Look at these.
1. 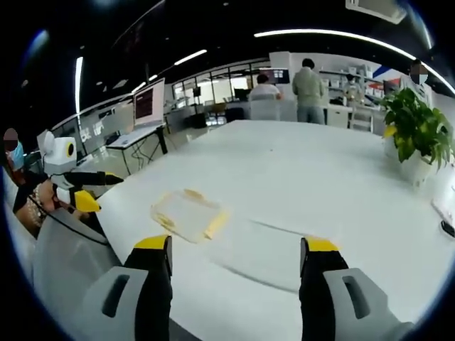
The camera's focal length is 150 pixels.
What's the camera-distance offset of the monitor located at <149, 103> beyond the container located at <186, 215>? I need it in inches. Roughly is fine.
around 15 inches
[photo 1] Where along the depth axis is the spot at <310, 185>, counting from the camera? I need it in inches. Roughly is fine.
around 14 inches
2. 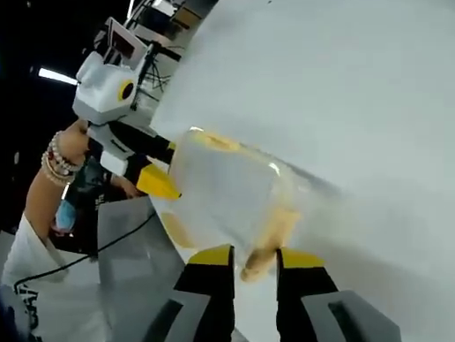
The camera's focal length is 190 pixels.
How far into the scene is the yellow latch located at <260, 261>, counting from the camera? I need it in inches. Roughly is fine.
around 4 inches
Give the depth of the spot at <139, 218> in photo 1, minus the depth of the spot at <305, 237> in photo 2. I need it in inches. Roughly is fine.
6 inches
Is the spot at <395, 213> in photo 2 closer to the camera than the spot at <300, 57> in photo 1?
yes
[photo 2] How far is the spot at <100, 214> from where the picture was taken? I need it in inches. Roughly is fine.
around 17 inches
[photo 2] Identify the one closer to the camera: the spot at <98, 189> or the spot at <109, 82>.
the spot at <109, 82>
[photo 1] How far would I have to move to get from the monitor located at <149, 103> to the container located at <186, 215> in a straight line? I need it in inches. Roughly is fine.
around 28 inches
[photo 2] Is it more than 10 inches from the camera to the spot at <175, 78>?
yes
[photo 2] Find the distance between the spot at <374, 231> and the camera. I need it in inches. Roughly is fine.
around 4 inches
